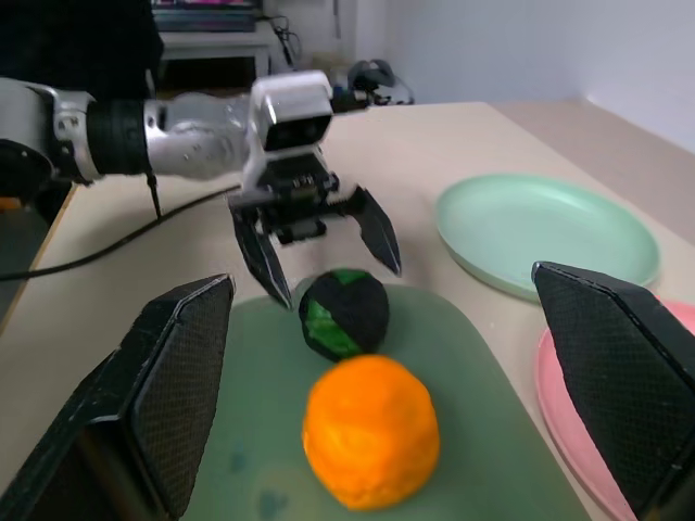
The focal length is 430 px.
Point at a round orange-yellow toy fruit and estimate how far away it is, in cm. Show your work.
Pixel: (370, 436)
Opposite edges: (305, 452), (433, 412)
Span in the image = √((433 - 305)² + (452 - 412)²) = 134 px
Physical span ≈ 6.7 cm
Distance = focal length × physical span / span in the image = 430 × 6.7 / 134 = 21.5 cm
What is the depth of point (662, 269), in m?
0.381
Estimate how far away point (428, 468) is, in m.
0.212
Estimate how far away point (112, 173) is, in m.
0.316
